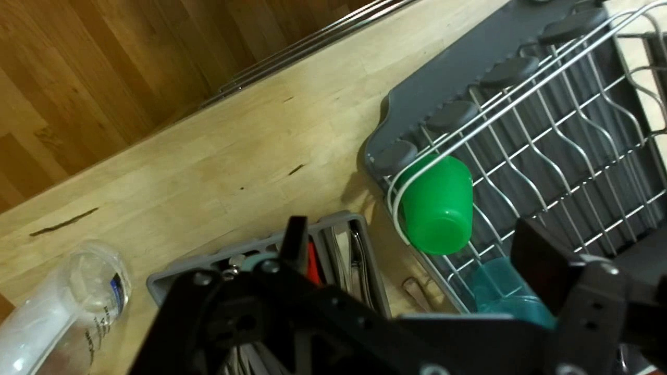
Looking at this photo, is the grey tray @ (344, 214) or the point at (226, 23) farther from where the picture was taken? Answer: point at (226, 23)
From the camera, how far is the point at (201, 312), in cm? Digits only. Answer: 9.4
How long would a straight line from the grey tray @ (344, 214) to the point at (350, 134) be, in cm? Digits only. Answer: 9.3
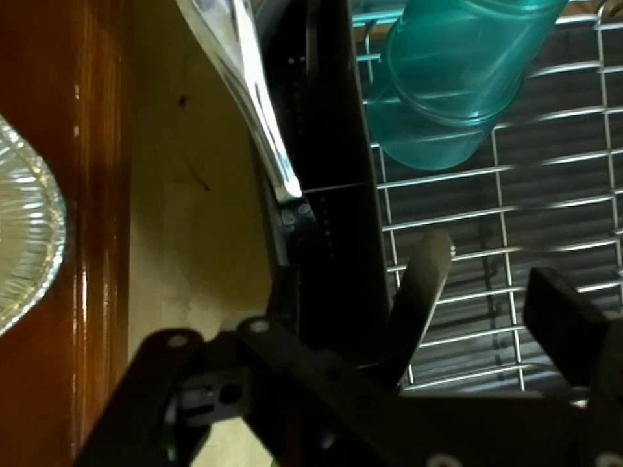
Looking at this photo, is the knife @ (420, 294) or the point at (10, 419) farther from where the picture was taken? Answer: point at (10, 419)
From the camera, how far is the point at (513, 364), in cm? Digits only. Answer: 37.4
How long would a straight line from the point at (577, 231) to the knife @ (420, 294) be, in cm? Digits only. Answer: 25.1
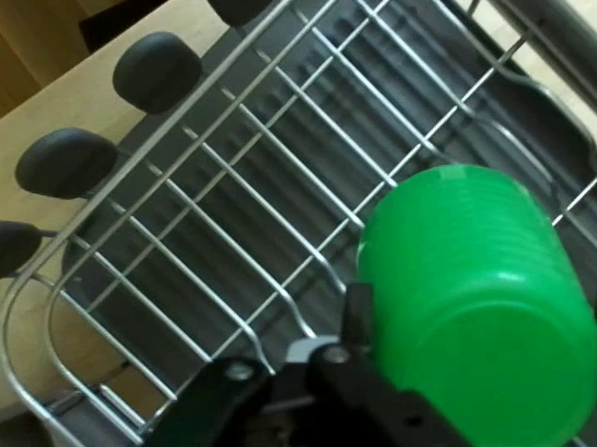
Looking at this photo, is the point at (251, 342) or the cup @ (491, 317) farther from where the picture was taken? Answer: point at (251, 342)
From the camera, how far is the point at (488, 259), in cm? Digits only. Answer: 14.4
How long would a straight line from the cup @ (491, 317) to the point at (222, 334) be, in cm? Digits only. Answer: 25.9
